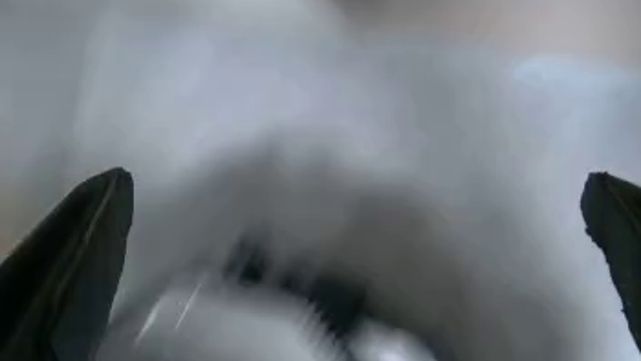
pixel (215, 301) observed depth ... 55.7 centimetres
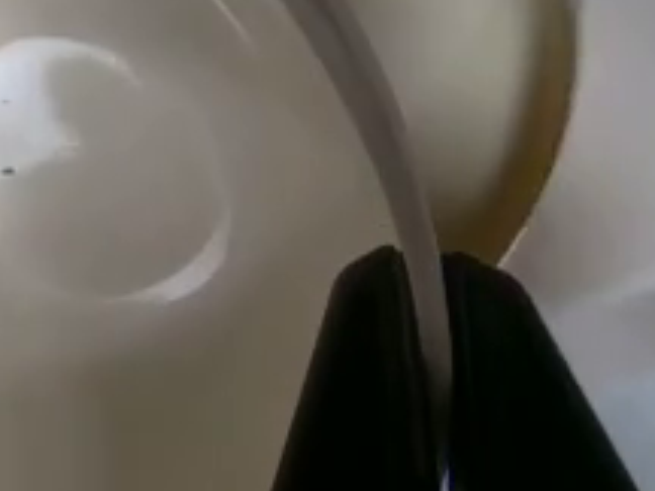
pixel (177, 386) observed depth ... 19.5 centimetres
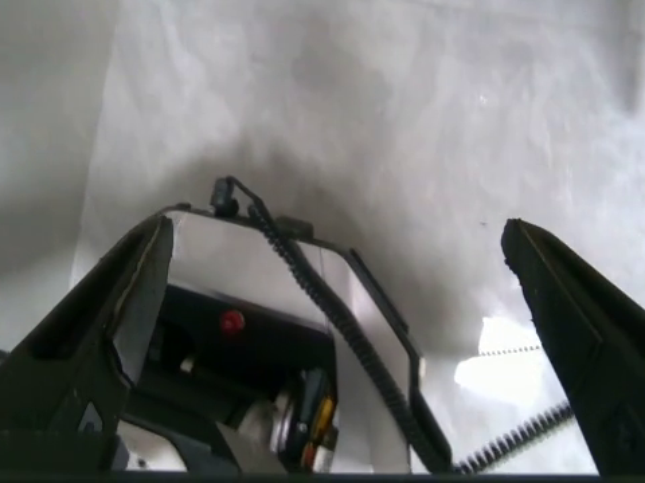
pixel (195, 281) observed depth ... 53.6 centimetres
